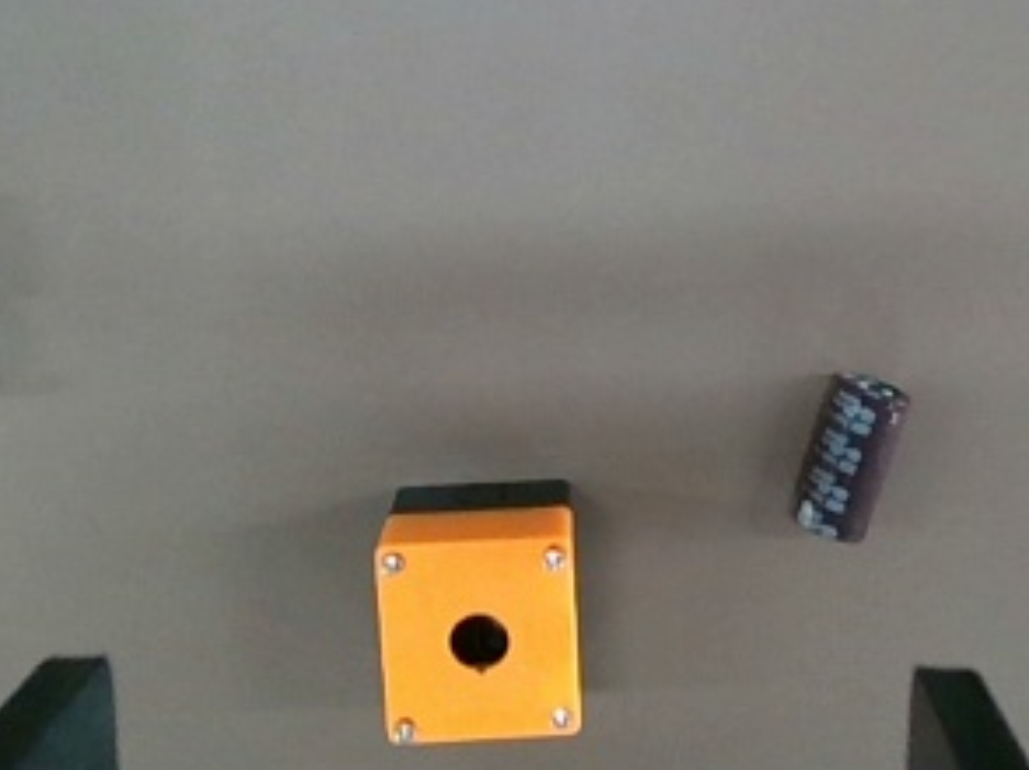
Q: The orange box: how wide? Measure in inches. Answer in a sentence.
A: I'd estimate 2.8 inches.
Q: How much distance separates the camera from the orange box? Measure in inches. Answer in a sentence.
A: It's 19.4 inches away.
